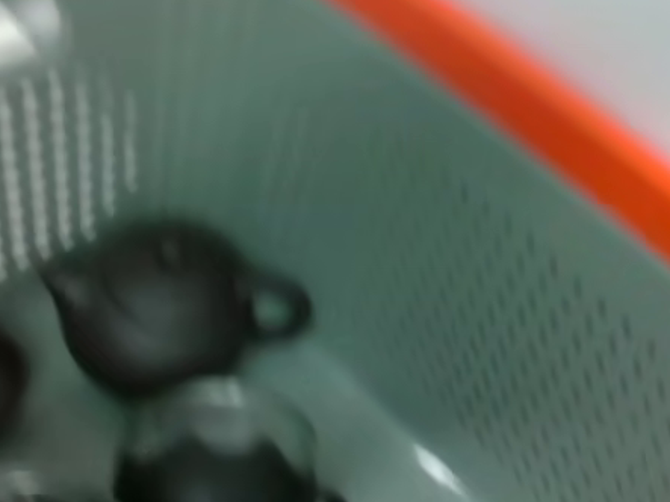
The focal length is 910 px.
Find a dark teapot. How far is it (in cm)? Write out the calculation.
Pixel: (167, 307)
Opposite edges: (69, 346), (251, 265)
Size in the image = sqrt((251 - 69)**2 + (346 - 265)**2) = 199 px
True size ~ 8.3 cm
Distance from the camera = focal length * true size / size in the image = 910 * 8.3 / 199 = 38.0 cm
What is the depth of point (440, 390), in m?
0.382
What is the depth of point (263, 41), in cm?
34.7
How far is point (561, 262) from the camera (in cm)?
30.5
